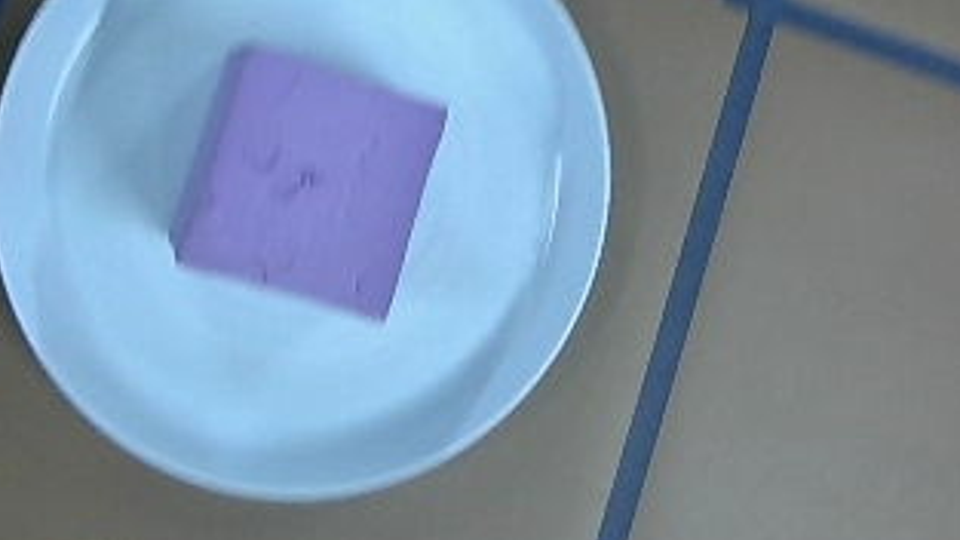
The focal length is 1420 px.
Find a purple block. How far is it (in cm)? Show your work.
Location: (311, 185)
Opposite edges: (274, 287), (341, 70)
Size in the image = √((341 - 274)² + (287 - 70)²) = 227 px
Physical size ≈ 6.0 cm
Distance = focal length · physical size / size in the image = 1420 · 6.0 / 227 = 37.5 cm
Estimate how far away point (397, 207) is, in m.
0.384
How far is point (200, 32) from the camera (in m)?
0.432
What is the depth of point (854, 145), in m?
0.484
